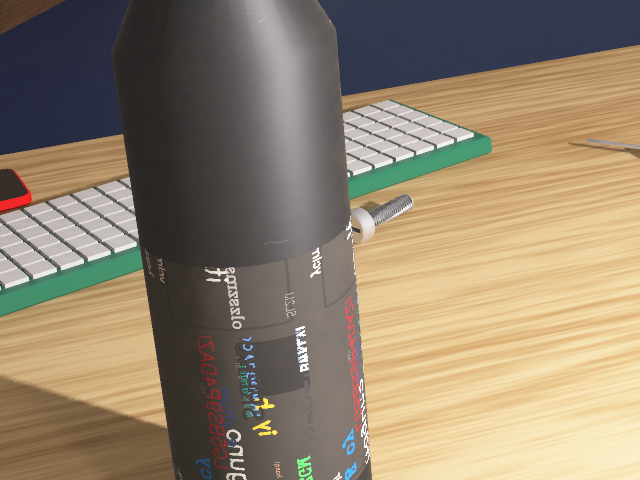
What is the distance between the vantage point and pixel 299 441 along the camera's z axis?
558mm

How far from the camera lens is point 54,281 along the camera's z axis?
2.824ft

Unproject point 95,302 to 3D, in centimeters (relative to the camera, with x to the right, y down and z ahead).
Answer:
(-14.2, 3.9, 85.7)

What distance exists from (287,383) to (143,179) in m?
0.100

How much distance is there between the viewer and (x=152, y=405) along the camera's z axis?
73.6 centimetres

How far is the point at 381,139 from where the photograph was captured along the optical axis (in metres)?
1.033

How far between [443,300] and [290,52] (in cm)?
34.9

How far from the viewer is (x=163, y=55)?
1.625 ft

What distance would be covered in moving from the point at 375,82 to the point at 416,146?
267.4 centimetres

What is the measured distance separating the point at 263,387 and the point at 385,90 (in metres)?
0.681

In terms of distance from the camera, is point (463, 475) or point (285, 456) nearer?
point (285, 456)

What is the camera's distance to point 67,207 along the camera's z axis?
0.960 metres

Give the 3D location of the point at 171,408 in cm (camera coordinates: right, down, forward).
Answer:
(-6.3, 7.1, 57.2)

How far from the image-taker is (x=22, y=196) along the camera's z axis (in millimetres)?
1012

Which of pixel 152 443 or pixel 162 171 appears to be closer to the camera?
pixel 162 171

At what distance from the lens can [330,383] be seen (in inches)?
21.93

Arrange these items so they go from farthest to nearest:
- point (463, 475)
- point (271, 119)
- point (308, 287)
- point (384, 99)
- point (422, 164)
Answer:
point (384, 99) → point (422, 164) → point (463, 475) → point (308, 287) → point (271, 119)
